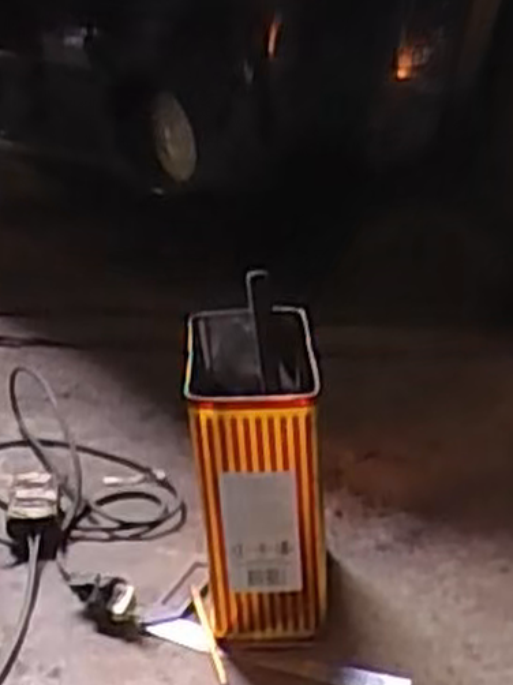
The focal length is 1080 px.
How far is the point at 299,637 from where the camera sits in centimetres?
92.5

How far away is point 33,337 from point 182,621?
0.67 metres

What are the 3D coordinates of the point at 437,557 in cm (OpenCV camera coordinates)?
(17.9, 21.3, 105.1)

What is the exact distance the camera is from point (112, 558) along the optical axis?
1.08 meters

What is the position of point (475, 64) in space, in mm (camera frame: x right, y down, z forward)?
(275, -346, 1401)

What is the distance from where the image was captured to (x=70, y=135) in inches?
56.01

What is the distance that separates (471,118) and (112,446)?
65.4cm

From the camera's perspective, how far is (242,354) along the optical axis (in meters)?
1.01

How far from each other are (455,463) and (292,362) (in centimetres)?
30.3

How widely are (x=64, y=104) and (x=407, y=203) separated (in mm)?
526

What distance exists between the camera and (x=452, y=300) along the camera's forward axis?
1.68 m

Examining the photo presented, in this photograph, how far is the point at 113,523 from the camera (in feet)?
3.67

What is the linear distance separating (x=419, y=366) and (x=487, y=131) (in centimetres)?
32.7

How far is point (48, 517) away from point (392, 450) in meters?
0.44

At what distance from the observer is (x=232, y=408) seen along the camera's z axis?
2.752ft

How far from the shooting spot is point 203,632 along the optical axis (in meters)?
0.95

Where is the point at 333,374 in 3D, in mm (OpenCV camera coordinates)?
(106, 46, 1491)

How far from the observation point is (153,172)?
1407 mm

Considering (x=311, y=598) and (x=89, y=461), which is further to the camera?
(x=89, y=461)

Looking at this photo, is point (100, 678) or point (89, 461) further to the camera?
point (89, 461)
